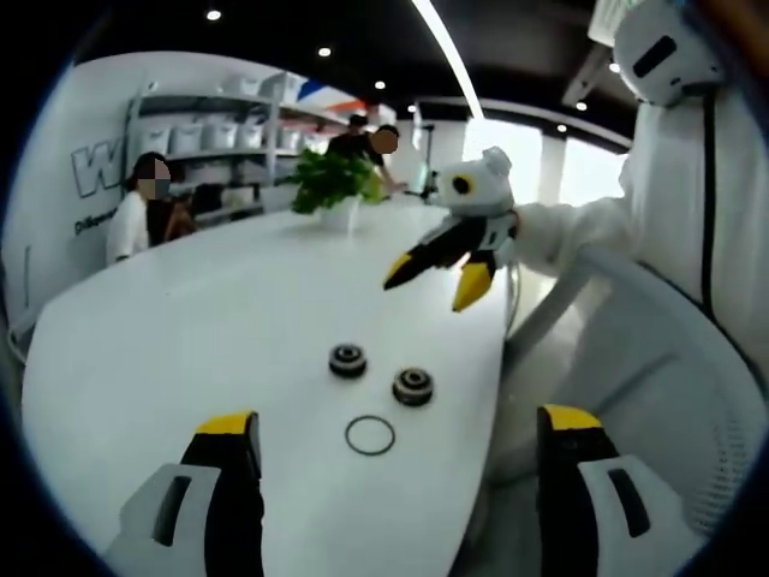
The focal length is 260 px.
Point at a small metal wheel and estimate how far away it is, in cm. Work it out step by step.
Location: (349, 357)
Edge pixels: (329, 361), (365, 361)
Size in pixels = 365 − 329 = 36 px
Real size ≈ 3.9 cm
Distance from the camera = focal length × real size / size in pixels = 260 × 3.9 / 36 = 28.2 cm
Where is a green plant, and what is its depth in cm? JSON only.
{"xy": [327, 179], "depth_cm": 76.3}
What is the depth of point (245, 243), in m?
0.713
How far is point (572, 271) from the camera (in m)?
0.274
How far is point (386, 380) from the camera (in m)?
0.269
